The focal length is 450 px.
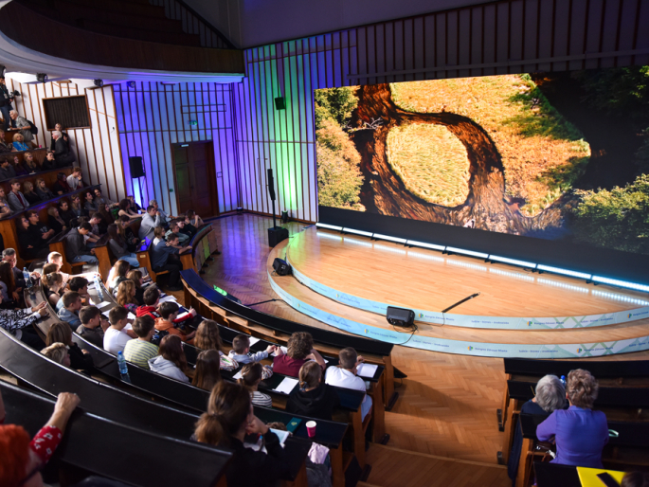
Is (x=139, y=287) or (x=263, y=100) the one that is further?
(x=263, y=100)

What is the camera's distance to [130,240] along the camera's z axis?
7554 mm

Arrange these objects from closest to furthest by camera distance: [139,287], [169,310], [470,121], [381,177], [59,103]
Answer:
[169,310], [139,287], [470,121], [381,177], [59,103]

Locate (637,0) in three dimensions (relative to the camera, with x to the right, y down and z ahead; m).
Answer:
(4.15, -3.23, 6.11)

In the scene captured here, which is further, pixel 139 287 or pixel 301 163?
pixel 301 163

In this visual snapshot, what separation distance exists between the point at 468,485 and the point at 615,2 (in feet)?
21.6

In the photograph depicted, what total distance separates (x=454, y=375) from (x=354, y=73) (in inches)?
259

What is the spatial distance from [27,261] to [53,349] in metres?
4.35

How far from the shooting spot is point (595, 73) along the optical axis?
6.07 metres

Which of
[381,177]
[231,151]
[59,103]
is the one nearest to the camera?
[381,177]

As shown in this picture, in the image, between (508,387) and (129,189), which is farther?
(129,189)

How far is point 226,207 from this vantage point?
12.7 metres

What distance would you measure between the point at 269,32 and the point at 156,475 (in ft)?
35.9

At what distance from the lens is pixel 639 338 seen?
17.5 feet

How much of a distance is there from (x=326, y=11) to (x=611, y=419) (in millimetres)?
8932

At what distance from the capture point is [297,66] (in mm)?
10365

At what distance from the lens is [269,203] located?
12075mm

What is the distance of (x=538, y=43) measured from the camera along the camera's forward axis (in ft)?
22.9

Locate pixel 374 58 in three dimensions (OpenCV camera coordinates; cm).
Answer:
(99, -365, 896)

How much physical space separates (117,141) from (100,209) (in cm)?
290

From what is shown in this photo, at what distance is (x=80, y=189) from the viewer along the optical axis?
29.1 feet

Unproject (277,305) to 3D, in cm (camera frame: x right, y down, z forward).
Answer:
(-74, 96, 705)

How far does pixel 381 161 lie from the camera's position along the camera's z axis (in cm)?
852
